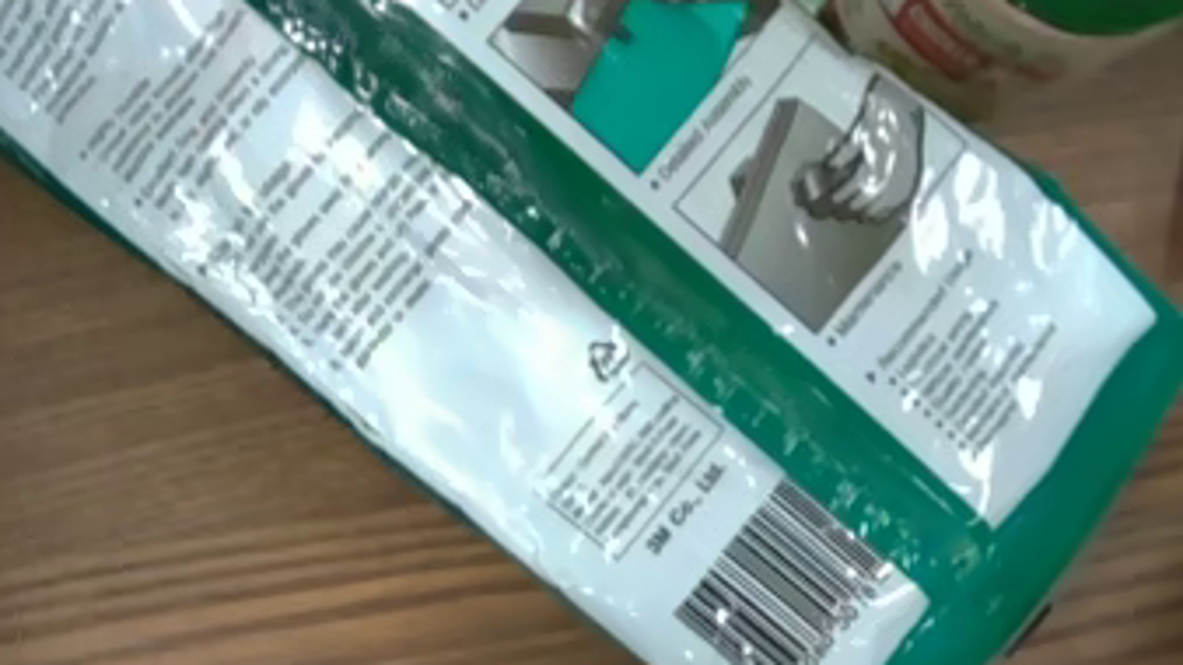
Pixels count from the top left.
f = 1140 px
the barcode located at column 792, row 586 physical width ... 4 centimetres
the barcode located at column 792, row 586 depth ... 23 centimetres
